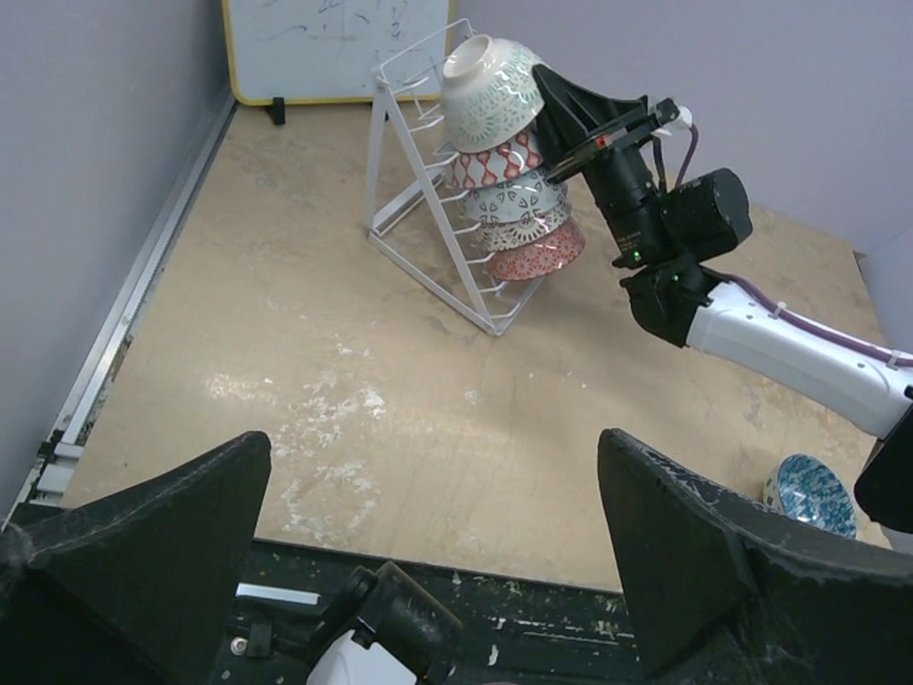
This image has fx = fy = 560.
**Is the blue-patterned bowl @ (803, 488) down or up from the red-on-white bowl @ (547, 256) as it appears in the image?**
Down

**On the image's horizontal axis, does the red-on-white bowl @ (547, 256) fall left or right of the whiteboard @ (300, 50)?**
Right

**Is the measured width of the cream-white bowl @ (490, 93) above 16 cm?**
No

